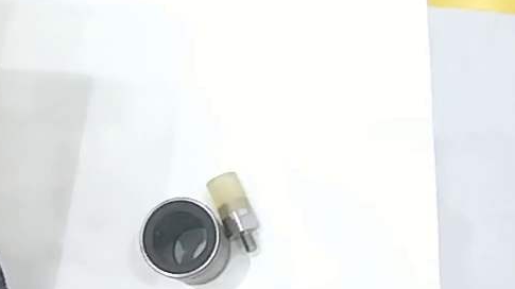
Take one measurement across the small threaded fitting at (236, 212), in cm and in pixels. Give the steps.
Real size ≈ 6.1 cm
Edge pixels: (219, 175), (254, 252)
Size in pixels = √((254 - 219)² + (252 - 175)²) = 85 px
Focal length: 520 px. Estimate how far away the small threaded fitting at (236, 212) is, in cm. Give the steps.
Depth = focal length · real size / size in pixels = 520 · 6.1 / 85 = 37.3 cm
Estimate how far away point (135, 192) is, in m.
0.403
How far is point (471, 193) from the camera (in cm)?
100.7
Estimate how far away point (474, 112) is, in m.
1.056
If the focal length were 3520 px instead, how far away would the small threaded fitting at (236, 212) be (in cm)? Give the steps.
Depth = focal length · real size / size in pixels = 3520 · 6.1 / 85 = 252.6 cm
